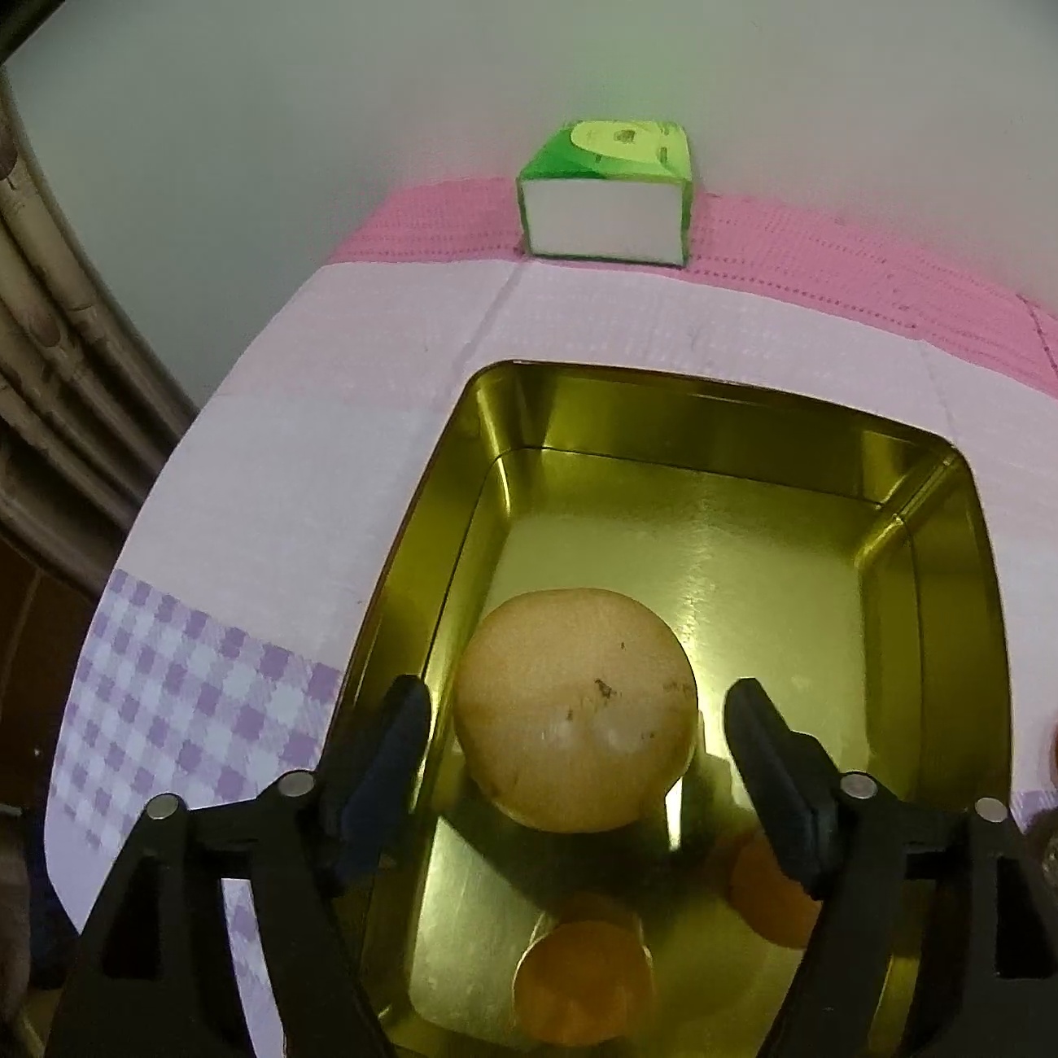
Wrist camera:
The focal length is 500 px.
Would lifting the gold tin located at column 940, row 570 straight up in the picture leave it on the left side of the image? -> No.
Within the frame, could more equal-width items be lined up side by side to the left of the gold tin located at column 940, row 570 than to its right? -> Yes.
